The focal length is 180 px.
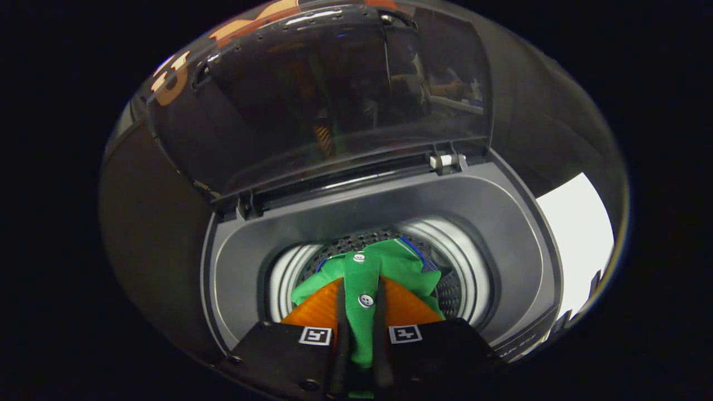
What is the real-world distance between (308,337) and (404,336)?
0.042 metres

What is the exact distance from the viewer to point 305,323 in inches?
2.98

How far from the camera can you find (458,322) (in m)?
0.063

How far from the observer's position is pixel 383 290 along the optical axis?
11.4 centimetres

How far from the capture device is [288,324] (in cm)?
6.6

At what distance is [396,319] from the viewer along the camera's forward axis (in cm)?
8.2

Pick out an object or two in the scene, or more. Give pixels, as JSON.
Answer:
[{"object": "green shirt", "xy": [389, 262]}, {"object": "dark grey top-loading washing machine", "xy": [501, 223]}]

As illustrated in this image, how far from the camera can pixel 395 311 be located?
90 millimetres

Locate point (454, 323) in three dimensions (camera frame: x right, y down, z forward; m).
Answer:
(0.046, 0.065, 0.063)

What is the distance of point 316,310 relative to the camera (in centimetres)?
9.1

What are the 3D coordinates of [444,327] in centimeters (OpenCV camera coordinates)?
(3.9, 6.5, 6.1)

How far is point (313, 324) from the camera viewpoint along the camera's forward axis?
76 millimetres
